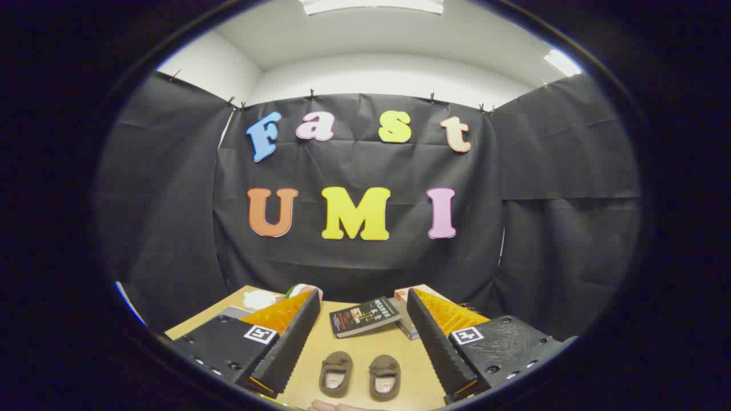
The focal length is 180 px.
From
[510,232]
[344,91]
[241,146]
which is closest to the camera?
[510,232]

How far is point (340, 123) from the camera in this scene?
40.36 inches

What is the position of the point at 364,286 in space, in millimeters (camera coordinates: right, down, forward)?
(-34, 478, 912)

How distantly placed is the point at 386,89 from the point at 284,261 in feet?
4.938

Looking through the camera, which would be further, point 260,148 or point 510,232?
point 260,148

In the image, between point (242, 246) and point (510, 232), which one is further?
point (242, 246)

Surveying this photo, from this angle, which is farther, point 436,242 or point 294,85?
point 294,85

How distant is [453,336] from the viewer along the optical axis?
0.062 m

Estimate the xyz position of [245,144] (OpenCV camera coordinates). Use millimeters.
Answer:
(-903, -535, 1012)

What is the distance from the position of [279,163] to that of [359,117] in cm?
59.9

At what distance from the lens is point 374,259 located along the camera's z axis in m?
0.930

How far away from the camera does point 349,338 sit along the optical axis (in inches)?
20.64

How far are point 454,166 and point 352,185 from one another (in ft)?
1.973

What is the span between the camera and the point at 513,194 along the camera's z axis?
0.805 m

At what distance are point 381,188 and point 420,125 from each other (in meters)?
0.543

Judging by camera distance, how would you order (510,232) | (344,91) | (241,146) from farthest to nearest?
1. (344,91)
2. (241,146)
3. (510,232)

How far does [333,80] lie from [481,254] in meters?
1.796

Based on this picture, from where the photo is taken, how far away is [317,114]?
103.0 centimetres

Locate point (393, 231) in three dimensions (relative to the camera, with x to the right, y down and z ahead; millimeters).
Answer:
(119, 134, 950)

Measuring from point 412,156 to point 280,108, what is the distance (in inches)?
41.20

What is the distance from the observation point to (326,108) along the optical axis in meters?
1.045

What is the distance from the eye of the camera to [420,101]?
3.452ft

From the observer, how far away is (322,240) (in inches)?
37.35
